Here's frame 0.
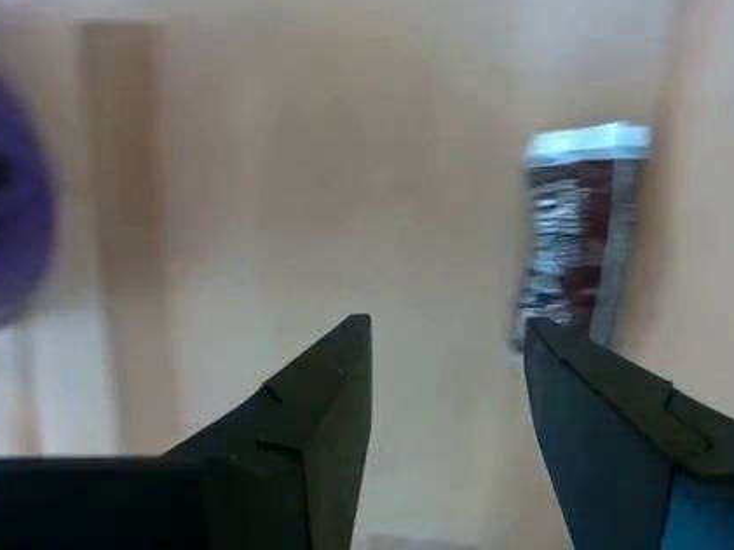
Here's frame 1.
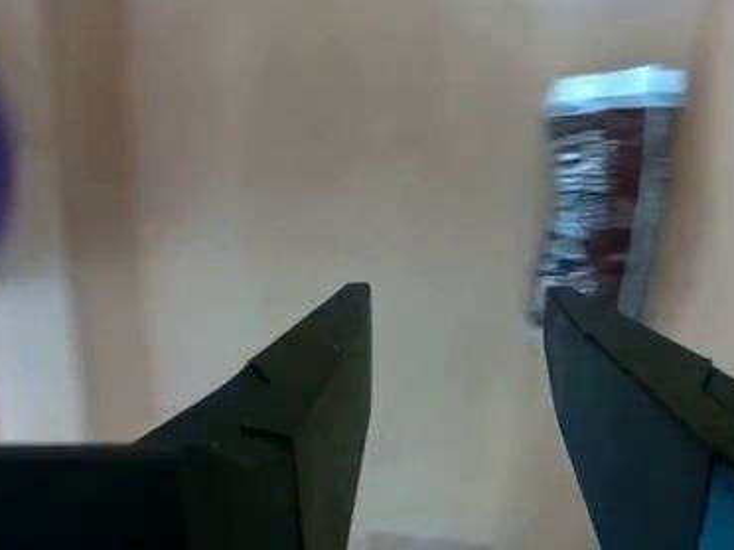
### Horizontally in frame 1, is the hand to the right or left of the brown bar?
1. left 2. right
1

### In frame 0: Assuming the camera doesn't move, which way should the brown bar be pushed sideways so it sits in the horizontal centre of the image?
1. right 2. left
2

